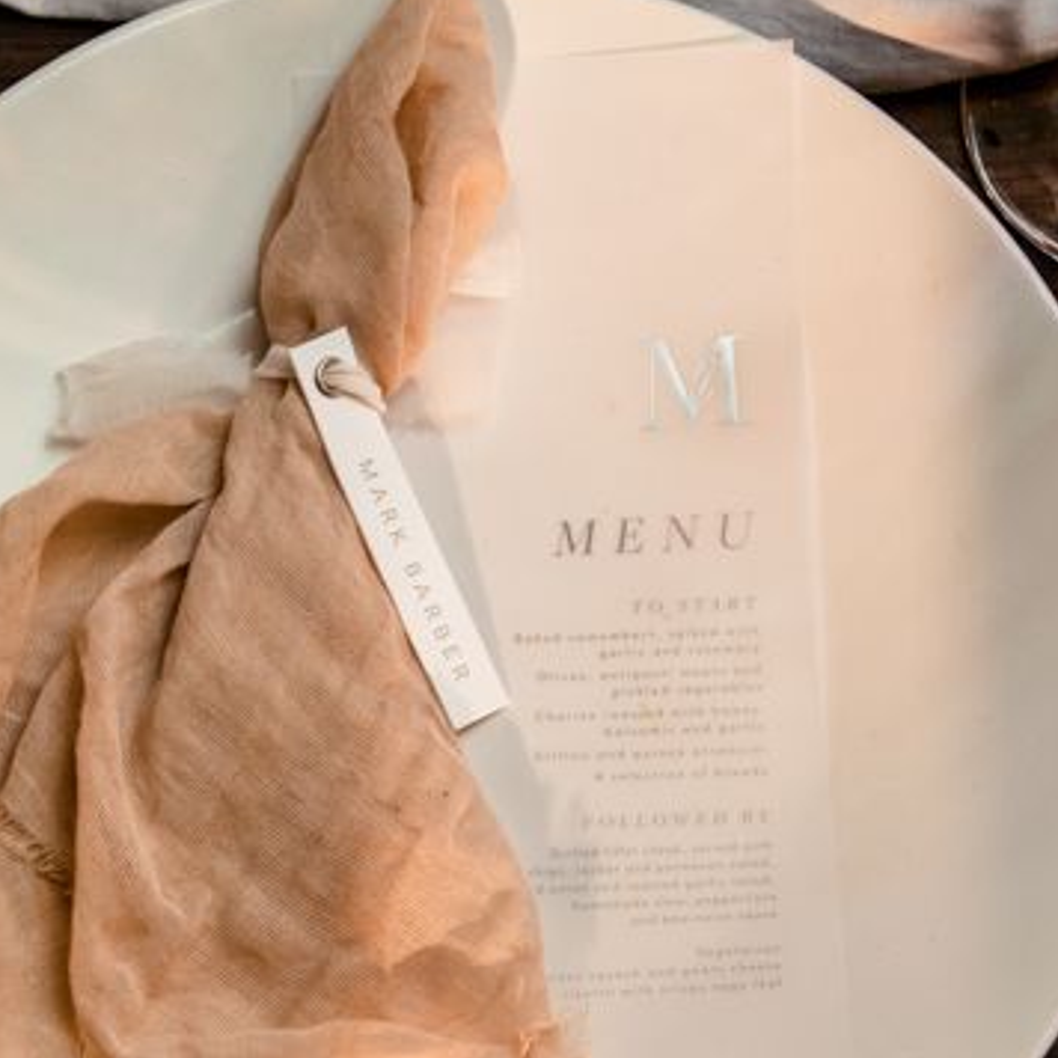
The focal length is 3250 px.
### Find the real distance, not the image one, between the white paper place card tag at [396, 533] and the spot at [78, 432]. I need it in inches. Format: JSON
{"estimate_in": 2.6}

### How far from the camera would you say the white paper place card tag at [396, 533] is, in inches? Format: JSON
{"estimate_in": 23.9}

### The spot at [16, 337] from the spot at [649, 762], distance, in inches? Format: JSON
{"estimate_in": 5.8}

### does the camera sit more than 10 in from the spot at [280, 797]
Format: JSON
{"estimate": true}

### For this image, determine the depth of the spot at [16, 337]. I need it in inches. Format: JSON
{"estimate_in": 24.5}

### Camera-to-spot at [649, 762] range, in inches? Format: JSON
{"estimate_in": 23.9}

